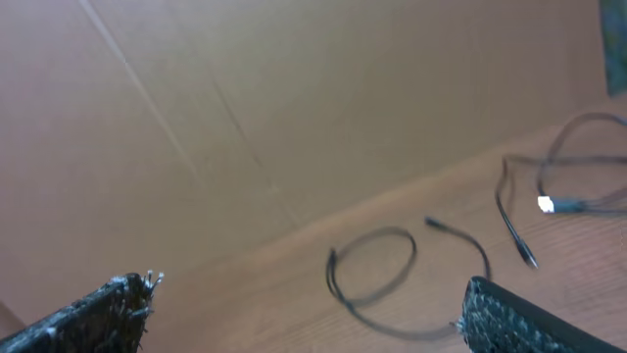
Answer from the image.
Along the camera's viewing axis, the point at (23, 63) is 23.9 inches out.
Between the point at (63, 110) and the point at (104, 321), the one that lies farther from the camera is the point at (63, 110).
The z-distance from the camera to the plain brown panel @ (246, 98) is 24.4 inches.
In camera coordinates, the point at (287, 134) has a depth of 25.4 inches.
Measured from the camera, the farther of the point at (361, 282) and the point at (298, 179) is the point at (298, 179).
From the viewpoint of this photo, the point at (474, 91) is 23.5 inches away.
